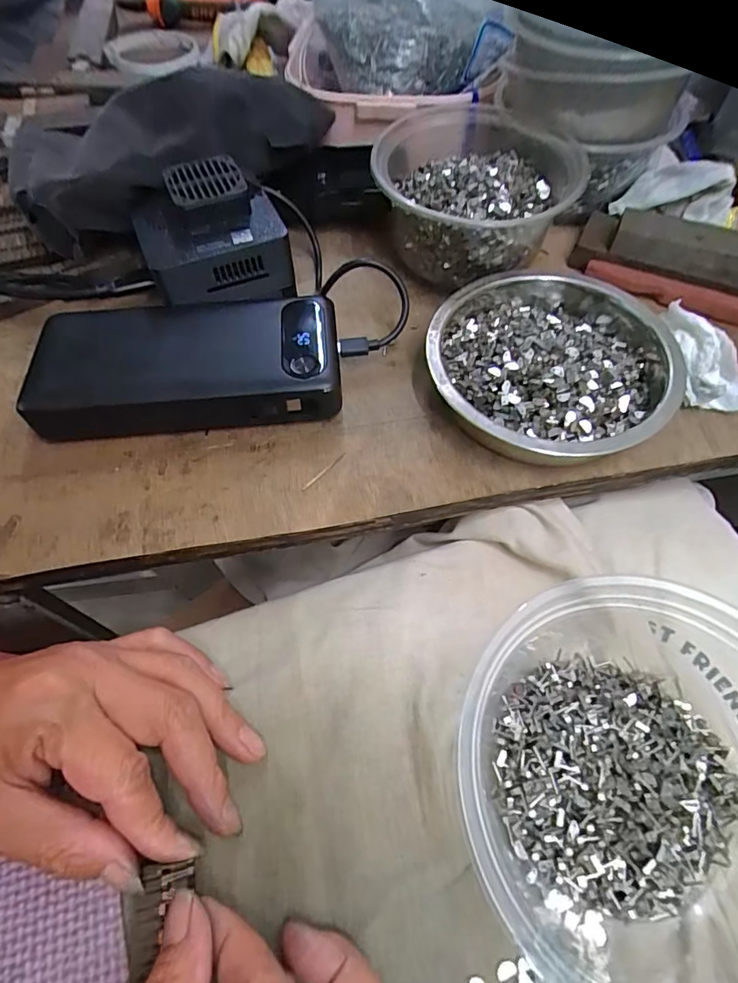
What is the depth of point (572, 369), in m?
0.24
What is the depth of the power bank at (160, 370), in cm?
26.7
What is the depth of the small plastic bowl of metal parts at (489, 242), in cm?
30.2
